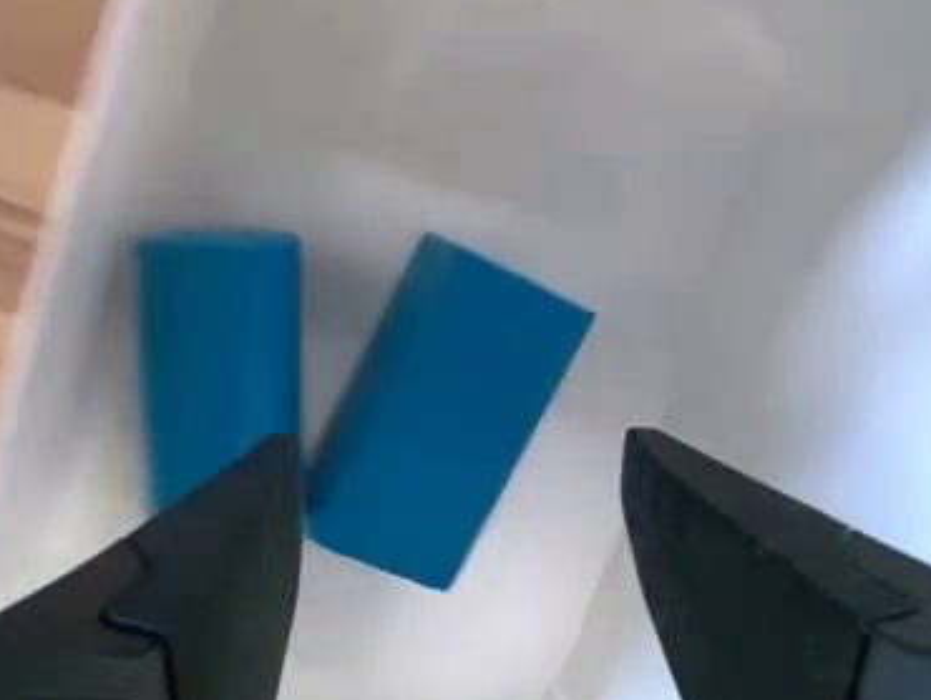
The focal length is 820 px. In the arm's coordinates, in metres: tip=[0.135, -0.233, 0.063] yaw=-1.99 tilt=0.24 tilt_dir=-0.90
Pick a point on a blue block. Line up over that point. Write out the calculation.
Blue block: pixel (476, 338)
Where the gripper would land: (425, 387)
Error right in the image ≈ 0.009 m
Error up in the image ≈ 0.009 m
Image right, in the arm's axes = (cos(yaw), sin(yaw)) = (cos(-1.99), sin(-1.99)) = (-0.407, -0.913)
Image up, in the arm's axes = (-sin(yaw), cos(yaw)) = (0.913, -0.407)
Move = error right * image right + error up * image up = 0.009 * (-0.407, -0.913) + 0.009 * (0.913, -0.407) = (0.005, -0.012) m
Target = tip + move = (0.135, -0.233) + (0.005, -0.012) = (0.140, -0.245) m
Distance to move = sqrt(0.005^2 + (-0.012)^2) = 0.013 m
Lined up already (within 0.02 m)? 0.013 < 0.02, so yes
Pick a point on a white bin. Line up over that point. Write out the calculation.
White bin: pixel (786, 107)
Where the gripper would land: (425, 387)
Error right in the image ≈ 0.084 m
Error up in the image ≈ 0.056 m
Image right, in the arm's axes = (cos(yaw), sin(yaw)) = (cos(-1.99), sin(-1.99)) = (-0.407, -0.913)
Image up, in the arm's axes = (-sin(yaw), cos(yaw)) = (0.913, -0.407)
Move = error right * image right + error up * image up = 0.084 * (-0.407, -0.913) + 0.056 * (0.913, -0.407) = (0.017, -0.099) m
Target = tip + move = (0.135, -0.233) + (0.017, -0.099) = (0.152, -0.332) m
Distance to move = sqrt(0.017^2 + (-0.099)^2) = 0.100 m
Lined up already (within 0.02 m)? 0.100 >= 0.02, so no
